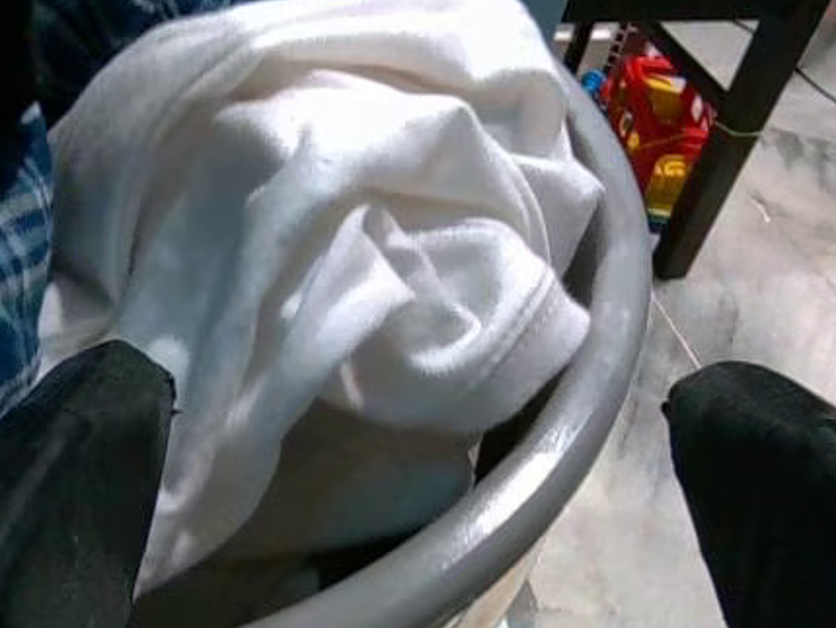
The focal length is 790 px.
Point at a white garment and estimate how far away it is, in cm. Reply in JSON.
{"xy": [359, 184], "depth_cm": 13.4}
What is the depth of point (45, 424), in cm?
7.4
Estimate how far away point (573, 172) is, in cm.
19.3
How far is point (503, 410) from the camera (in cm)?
15.1
